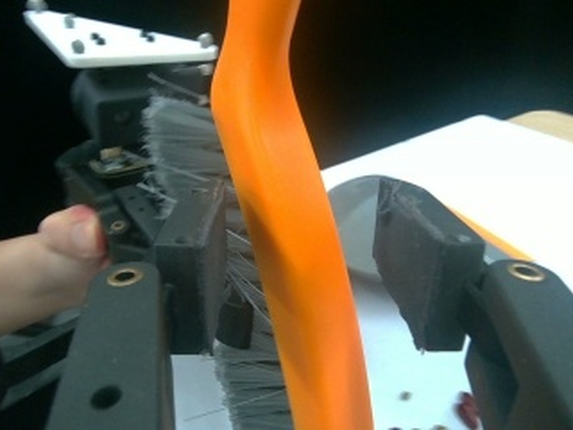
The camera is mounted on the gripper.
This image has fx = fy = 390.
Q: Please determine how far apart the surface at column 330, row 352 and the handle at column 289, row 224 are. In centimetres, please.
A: 3.0
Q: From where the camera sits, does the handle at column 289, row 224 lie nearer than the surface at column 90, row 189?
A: Yep.
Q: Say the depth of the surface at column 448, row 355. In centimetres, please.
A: 26.3
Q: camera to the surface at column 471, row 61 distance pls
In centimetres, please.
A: 102.2
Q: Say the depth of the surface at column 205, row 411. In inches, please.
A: 10.3
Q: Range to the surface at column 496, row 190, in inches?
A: 16.0
